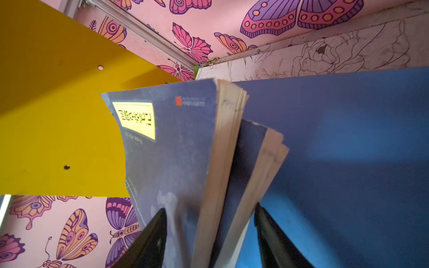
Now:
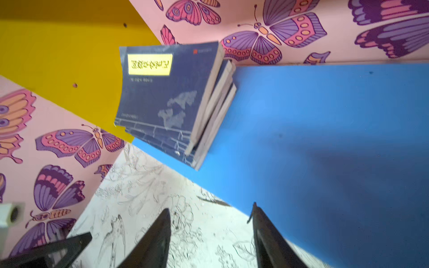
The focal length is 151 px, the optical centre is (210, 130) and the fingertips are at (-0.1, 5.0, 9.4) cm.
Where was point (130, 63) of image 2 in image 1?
[119, 113]
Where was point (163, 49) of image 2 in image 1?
[143, 95]
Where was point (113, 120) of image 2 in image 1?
[124, 183]
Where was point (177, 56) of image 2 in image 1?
[158, 106]
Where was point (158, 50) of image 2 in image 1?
[138, 96]
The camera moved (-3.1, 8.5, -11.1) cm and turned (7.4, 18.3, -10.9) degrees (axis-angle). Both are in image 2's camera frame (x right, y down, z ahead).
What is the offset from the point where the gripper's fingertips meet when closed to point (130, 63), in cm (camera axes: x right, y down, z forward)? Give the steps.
Match in image 1: (119, 113)
Lens distortion: small
Corrected for the turn = (119, 113) rotated by (-7.4, -18.3, 10.9) degrees = (42, 103)
Parallax in x = 42 - 130 = -88 px
Pixels from centre = 42 - 210 = -168 px
Depth = (focal length · move right - pixels from centre · move ahead) / parallax = (151 · (-3.1) - (-168) · (-11.1)) / (-88) = (-468.1 - 1864.8) / (-88) = -2332.9 / (-88) = 26.5 cm
Right of the camera ≈ -14.0 cm
Down from the camera ≈ -11.0 cm
Offset = (right, down, depth) - fingertips = (-14.0, -11.0, 26.5) - (-0.1, 5.0, 9.4) = (-13.9, -16.0, 17.1) cm
Between the fingers? no
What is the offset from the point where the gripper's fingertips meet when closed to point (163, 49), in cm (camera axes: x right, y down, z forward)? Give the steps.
Match in image 1: (143, 95)
Lens distortion: small
Corrected for the turn = (143, 95) rotated by (-7.4, -18.3, 10.9) degrees = (85, 90)
Parallax in x = 85 - 163 = -78 px
Pixels from centre = 85 - 210 = -125 px
Depth = (focal length · move right - pixels from centre · move ahead) / parallax = (151 · (-3.1) - (-125) · (-11.1)) / (-78) = (-468.1 - 1387.5) / (-78) = -1855.6 / (-78) = 23.8 cm
Right of the camera ≈ -7.4 cm
Down from the camera ≈ -11.9 cm
Offset = (right, down, depth) - fingertips = (-7.4, -11.9, 23.8) - (-0.1, 5.0, 9.4) = (-7.3, -16.9, 14.4) cm
Between the fingers? no
